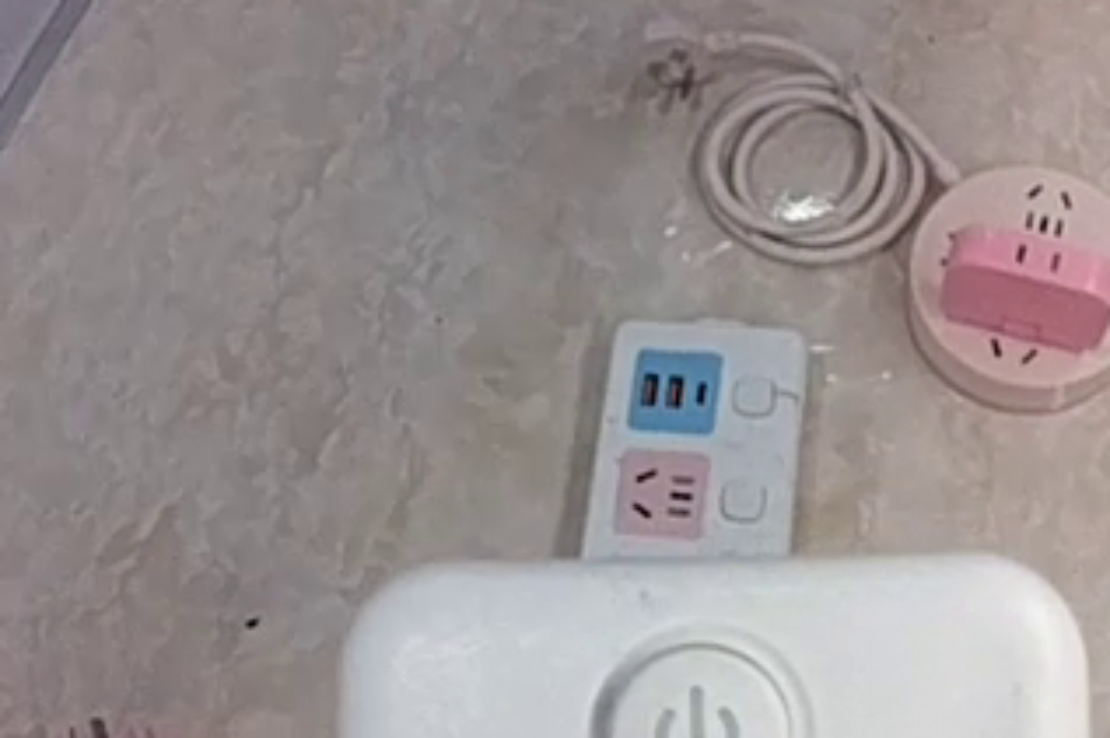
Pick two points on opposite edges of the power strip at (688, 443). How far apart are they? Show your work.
Real size ~ 7.6 cm
Edges: (600, 434), (795, 455)
Size in the image = sqrt((795 - 600)**2 + (455 - 434)**2) = 196 px
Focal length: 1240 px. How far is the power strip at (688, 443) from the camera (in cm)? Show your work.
Depth = focal length * real size / size in the image = 1240 * 7.6 / 196 = 48.1 cm
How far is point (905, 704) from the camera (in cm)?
8.1
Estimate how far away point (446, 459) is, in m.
0.52
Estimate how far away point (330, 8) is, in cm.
63.2
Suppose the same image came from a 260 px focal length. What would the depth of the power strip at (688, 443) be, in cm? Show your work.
Depth = focal length * real size / size in the image = 260 * 7.6 / 196 = 10.1 cm
